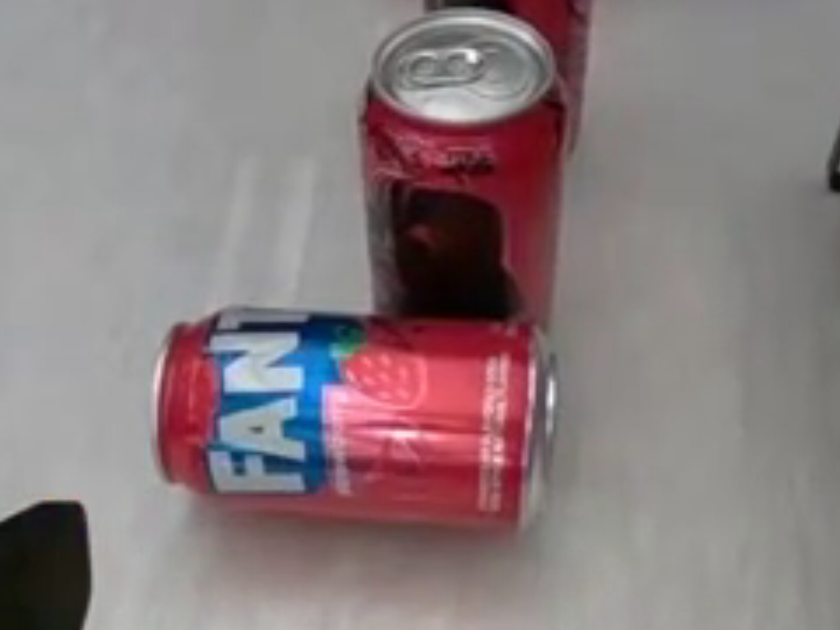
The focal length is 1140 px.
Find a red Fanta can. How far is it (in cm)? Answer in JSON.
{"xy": [351, 418], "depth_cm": 33.7}
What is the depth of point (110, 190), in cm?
49.1
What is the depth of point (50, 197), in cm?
49.0
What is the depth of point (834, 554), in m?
0.36
